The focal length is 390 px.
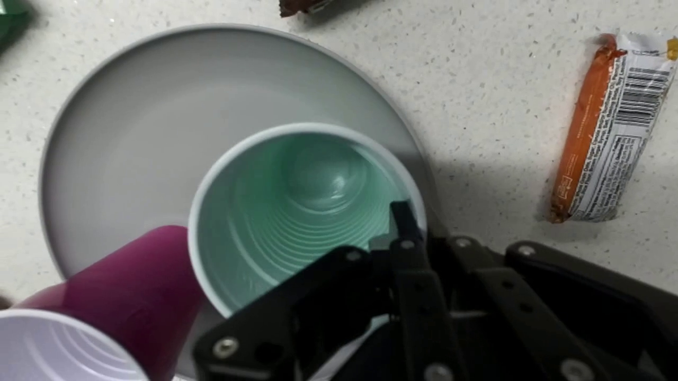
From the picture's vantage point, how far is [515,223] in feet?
0.898

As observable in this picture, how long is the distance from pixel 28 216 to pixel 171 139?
125 millimetres

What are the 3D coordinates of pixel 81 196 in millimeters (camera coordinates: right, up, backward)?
(-175, -7, -260)

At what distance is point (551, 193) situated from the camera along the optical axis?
0.266 m

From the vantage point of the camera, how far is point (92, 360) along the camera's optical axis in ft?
0.737

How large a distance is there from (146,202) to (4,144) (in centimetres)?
9.9

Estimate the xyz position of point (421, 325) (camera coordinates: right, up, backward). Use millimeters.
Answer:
(17, -30, -82)

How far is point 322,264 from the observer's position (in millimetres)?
116

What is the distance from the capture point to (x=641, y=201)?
10.53 inches

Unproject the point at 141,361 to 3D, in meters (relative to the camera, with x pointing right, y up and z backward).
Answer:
(-0.085, -0.074, -0.163)

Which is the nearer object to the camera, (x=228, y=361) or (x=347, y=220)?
(x=228, y=361)

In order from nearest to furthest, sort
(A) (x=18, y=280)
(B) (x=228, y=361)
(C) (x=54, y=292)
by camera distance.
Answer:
(B) (x=228, y=361)
(C) (x=54, y=292)
(A) (x=18, y=280)

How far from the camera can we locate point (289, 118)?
0.248m

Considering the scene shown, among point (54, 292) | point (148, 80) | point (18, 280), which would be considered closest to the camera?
point (54, 292)

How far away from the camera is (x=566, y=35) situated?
234mm

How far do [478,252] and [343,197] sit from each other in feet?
0.426

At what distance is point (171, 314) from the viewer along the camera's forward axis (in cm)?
19.9

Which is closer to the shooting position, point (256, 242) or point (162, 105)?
point (256, 242)

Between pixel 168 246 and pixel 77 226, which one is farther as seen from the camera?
pixel 77 226

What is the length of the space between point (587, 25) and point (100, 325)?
30.0 cm

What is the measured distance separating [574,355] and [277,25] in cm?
22.2

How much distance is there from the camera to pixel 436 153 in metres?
0.258

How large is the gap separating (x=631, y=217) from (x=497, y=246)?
0.307 ft
